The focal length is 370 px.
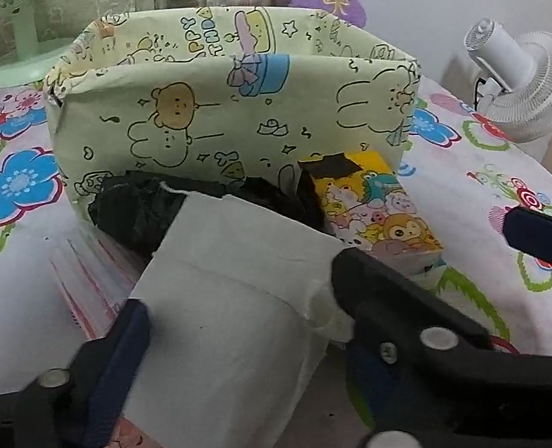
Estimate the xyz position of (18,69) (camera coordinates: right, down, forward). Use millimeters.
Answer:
(-343, -208, 377)

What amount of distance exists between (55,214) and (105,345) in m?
0.168

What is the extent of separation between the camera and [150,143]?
165 millimetres

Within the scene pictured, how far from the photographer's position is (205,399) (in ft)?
0.332

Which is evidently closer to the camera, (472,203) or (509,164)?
(472,203)

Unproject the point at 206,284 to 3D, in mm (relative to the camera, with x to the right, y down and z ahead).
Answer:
(-22, 20, 118)

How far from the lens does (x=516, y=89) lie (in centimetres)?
63.6

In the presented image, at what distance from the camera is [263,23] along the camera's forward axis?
0.900 feet

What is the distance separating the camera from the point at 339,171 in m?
0.184

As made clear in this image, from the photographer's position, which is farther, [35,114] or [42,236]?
[35,114]

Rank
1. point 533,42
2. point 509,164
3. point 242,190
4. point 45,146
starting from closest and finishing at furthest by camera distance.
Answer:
point 242,190 < point 45,146 < point 509,164 < point 533,42

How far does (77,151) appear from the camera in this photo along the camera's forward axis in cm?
15.5

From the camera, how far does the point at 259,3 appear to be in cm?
49.8

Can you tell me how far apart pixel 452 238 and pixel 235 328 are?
174mm

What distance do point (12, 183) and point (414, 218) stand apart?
27.3 centimetres

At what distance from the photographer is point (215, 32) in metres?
0.269

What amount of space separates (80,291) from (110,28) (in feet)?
0.683

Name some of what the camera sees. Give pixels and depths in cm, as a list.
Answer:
- white fabric pouch (234, 331): 10.9 cm
- printed fabric basket (228, 116): 17.0 cm
- black crumpled cloth (144, 211): 16.3 cm
